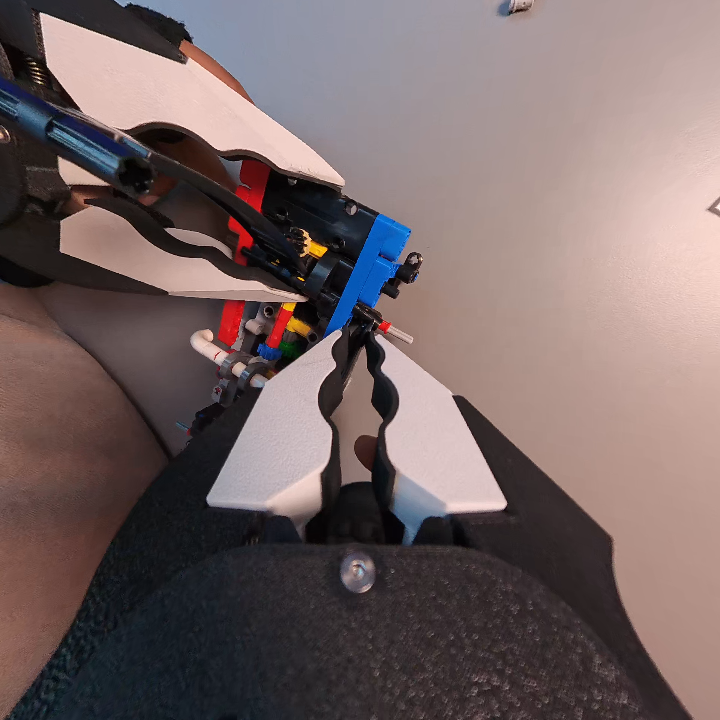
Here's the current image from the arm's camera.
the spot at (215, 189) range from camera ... 88 millimetres
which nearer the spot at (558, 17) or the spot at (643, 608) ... the spot at (558, 17)
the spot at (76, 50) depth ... 96 millimetres
